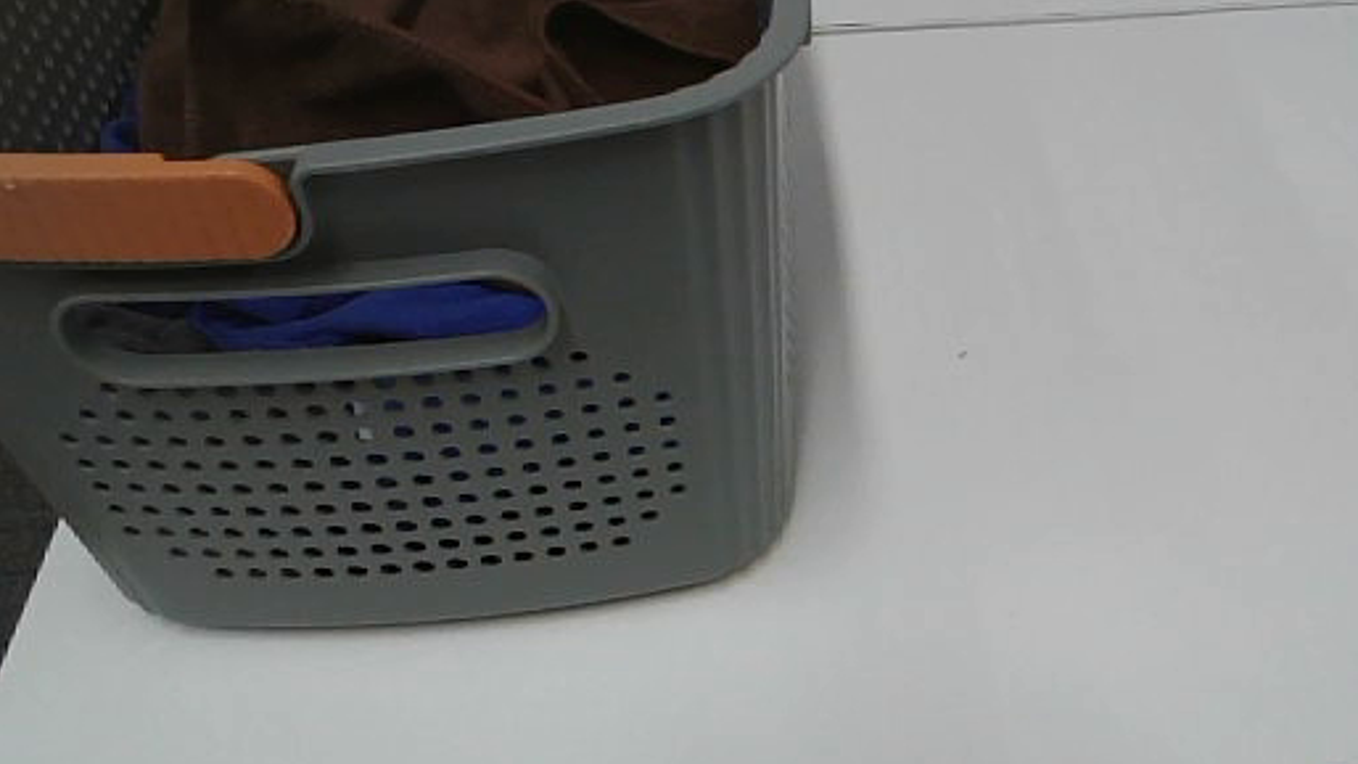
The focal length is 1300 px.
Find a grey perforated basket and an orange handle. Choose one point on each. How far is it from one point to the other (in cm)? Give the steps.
Grey perforated basket: at (524, 453), depth ≈ 37.4 cm
Orange handle: at (138, 210), depth ≈ 28.8 cm
Offset across the image ≈ 7.9 cm
Depth offset = 37.4 - 28.8 = 8.6 cm
Straight-line distance = √(offset across the image² + depth offset²) = √(7.9² + 8.6²) = 11.7 cm
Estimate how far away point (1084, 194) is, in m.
0.59
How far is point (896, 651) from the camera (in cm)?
43.0
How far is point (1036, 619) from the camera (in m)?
0.44
